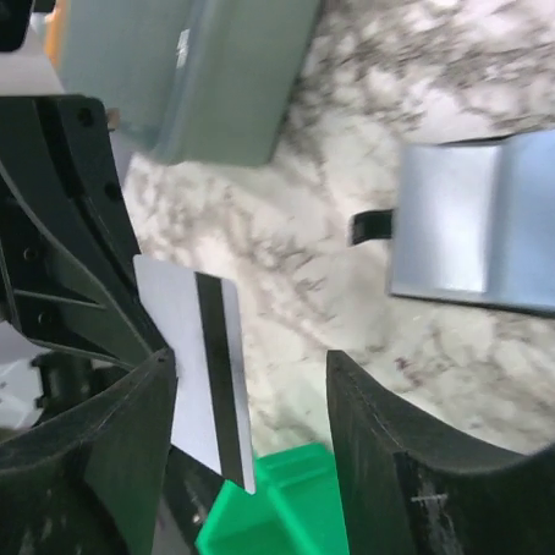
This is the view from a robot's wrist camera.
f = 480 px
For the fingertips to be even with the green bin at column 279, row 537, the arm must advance 29 millimetres.
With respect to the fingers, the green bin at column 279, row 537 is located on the right.
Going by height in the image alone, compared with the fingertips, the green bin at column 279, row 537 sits lower.
